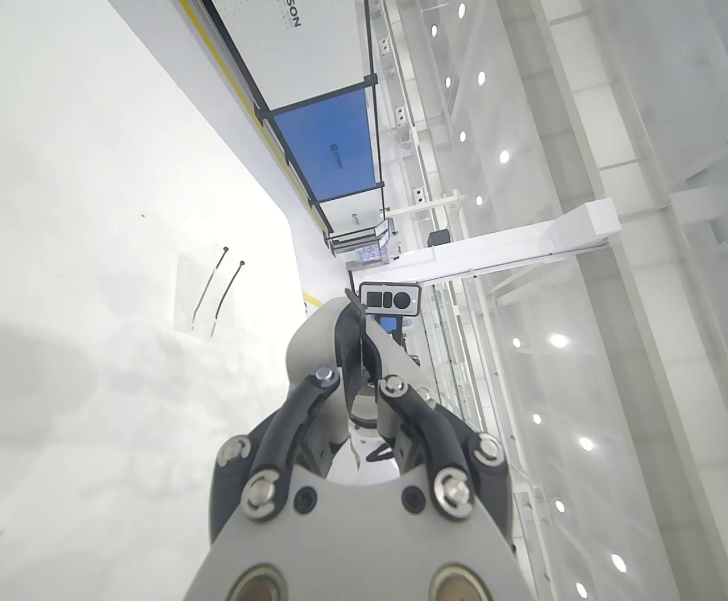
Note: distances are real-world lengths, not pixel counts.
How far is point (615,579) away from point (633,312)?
I'd say 324.7 cm.
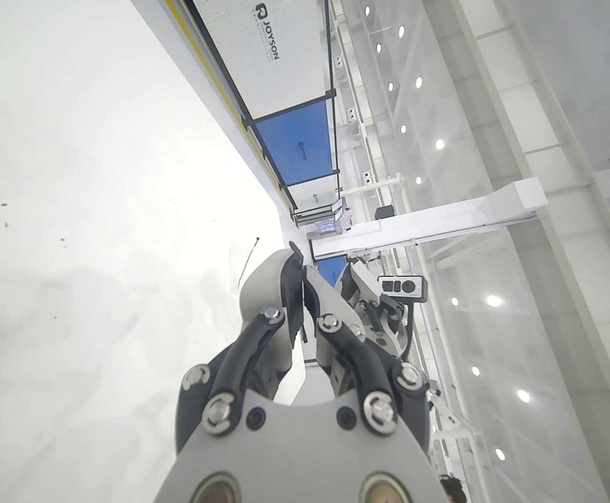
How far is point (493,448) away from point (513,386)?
I'd say 138.4 cm.
